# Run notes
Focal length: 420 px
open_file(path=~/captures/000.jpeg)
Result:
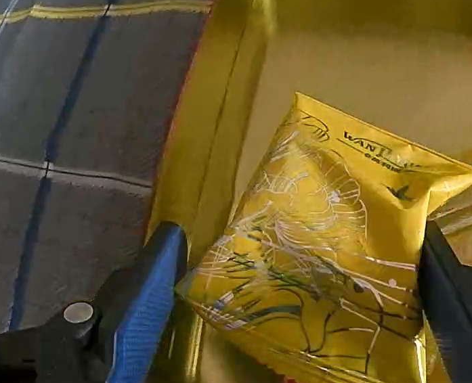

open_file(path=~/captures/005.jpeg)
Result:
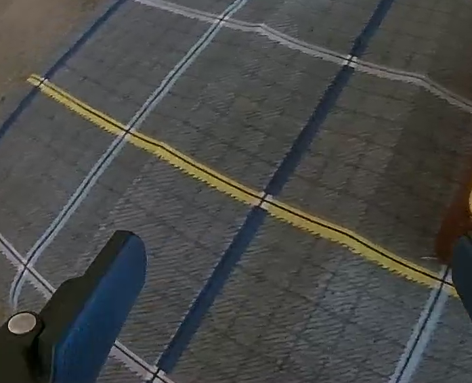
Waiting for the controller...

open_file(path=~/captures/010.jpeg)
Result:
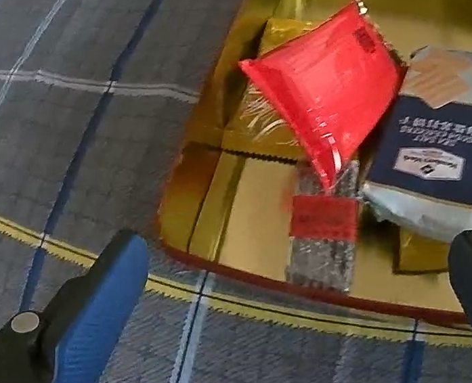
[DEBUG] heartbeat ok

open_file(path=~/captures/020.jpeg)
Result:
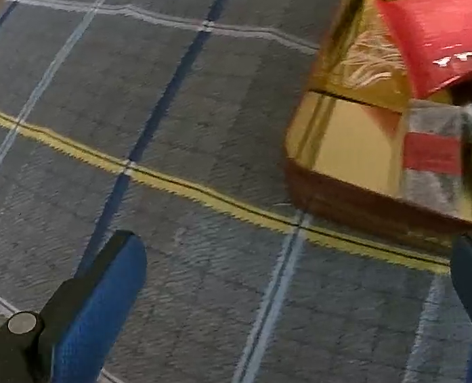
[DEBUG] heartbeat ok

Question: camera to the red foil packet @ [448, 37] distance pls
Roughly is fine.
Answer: approx. 19 cm

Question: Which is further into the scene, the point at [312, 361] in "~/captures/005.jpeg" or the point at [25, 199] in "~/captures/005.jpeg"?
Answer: the point at [25, 199] in "~/captures/005.jpeg"

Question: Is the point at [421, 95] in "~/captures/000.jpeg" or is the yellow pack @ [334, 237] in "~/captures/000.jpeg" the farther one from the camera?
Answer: the point at [421, 95] in "~/captures/000.jpeg"

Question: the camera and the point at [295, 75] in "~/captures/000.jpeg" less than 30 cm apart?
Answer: yes

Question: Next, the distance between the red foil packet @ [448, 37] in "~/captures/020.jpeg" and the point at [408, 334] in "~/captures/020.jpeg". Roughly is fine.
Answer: approx. 15 cm

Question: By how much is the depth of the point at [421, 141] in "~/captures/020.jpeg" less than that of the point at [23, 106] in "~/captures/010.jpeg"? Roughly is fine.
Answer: 10 cm

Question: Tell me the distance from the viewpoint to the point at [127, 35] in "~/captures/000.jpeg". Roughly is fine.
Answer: approx. 23 cm

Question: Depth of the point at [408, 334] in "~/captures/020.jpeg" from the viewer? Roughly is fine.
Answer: approx. 18 cm

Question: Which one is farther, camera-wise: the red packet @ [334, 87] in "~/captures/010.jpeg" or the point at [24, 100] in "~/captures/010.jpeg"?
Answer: the point at [24, 100] in "~/captures/010.jpeg"

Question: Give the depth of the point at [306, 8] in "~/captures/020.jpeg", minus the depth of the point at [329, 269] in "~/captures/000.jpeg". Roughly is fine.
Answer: 16 cm

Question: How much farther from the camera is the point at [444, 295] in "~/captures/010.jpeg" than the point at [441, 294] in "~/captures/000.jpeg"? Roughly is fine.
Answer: 10 cm

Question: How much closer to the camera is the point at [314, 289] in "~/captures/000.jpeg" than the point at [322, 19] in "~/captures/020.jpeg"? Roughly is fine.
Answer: 15 cm

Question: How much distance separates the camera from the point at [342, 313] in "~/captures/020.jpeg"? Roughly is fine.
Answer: approx. 19 cm

